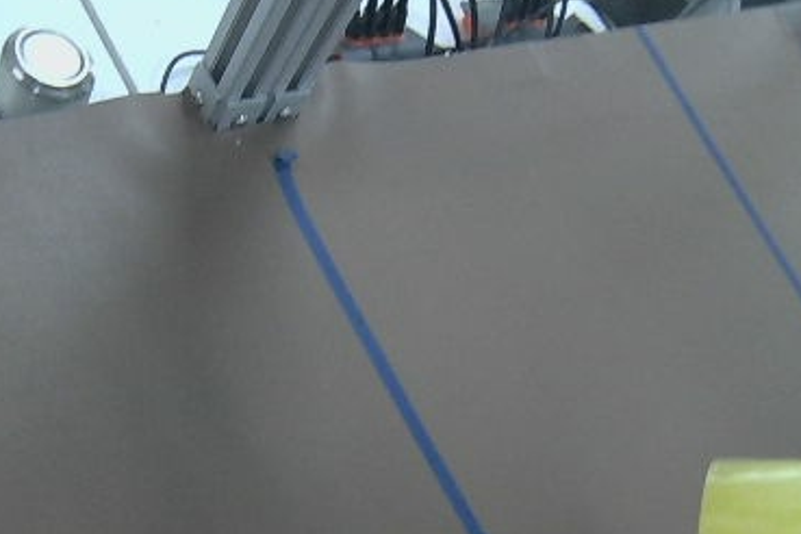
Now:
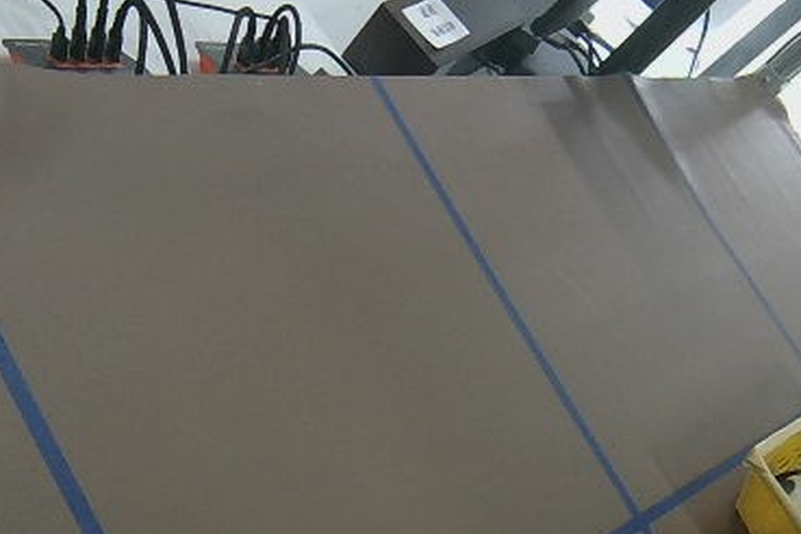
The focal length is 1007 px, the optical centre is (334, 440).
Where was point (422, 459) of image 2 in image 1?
[708, 406]
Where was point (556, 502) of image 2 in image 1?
out of view
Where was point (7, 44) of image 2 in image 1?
hidden
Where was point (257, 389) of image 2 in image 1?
[565, 349]
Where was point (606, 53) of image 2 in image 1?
out of view
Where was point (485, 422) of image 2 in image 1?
[761, 368]
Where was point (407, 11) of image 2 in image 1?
out of view
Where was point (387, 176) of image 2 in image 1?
[659, 130]
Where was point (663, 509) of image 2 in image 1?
out of view
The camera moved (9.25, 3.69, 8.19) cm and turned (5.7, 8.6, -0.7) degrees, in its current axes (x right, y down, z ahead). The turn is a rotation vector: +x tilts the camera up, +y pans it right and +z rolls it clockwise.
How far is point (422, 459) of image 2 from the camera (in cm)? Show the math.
Match in image 1: (708, 406)
Lens distortion: small
With the camera's turn undone = (708, 406) rotated by (-5.7, -8.6, 0.7) degrees = (544, 509)
Shift in x = 544 - 422 = 122 px
Pixels from centre = 544 - 334 = 210 px
Depth = (focal length · move right - pixels from centre · move ahead) / shift = (1007 · 9.25 - 210 · 8.19) / 122 = (9314.75 - 1719.9) / 122 = 7594.85 / 122 = 62.3 cm
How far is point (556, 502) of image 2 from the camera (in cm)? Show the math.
Match in image 1: out of view, so can't triangulate
Depth ≈ 67.5 cm
